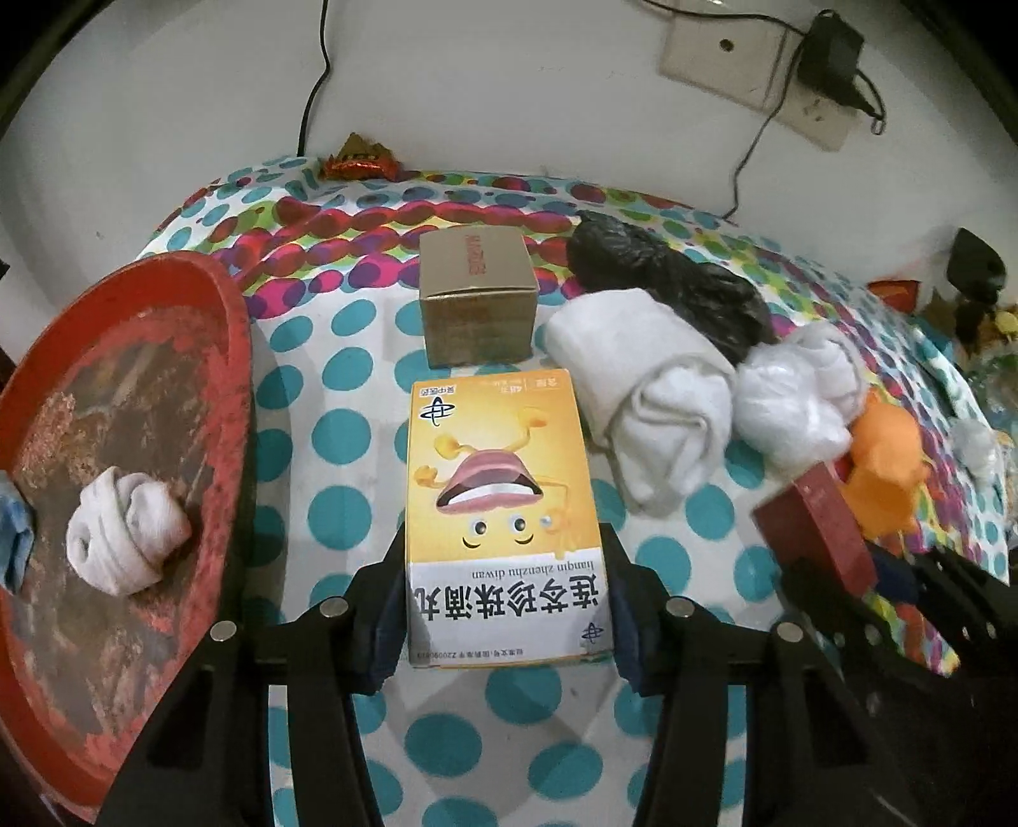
Can you estimate how wide the cardboard box located at (478, 282) actually is in mm? Digits only.

42

Depth of the cardboard box located at (478, 282) from the viewer in mm? Digits only.

134

